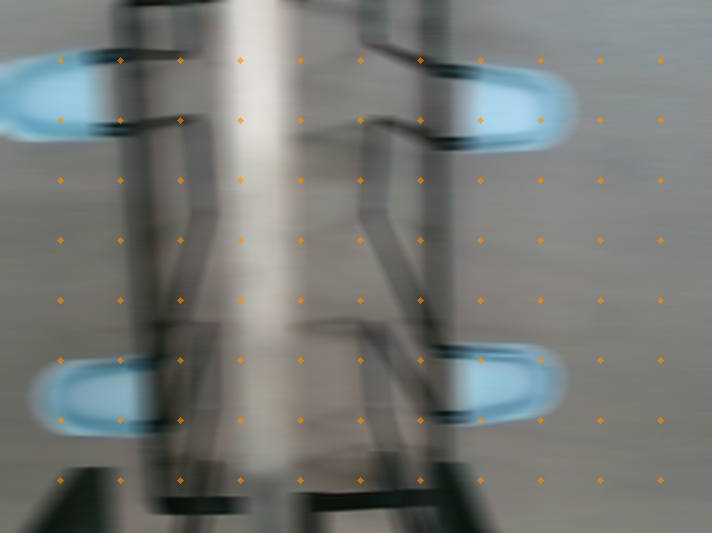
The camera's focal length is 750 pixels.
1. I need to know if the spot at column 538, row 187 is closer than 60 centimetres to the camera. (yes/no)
Yes
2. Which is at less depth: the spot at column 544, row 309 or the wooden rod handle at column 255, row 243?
The wooden rod handle at column 255, row 243
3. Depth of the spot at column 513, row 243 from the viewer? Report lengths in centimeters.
Approximately 33.2 centimetres
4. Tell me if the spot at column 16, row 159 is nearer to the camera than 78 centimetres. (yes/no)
Yes
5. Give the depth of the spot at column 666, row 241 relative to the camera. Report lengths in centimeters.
Approximately 33.6 centimetres
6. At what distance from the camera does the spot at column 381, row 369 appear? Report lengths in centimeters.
Approximately 34.2 centimetres
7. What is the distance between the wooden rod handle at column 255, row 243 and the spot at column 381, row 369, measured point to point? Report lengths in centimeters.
Approximately 20.0 centimetres
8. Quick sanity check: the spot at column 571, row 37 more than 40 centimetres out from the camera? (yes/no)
No
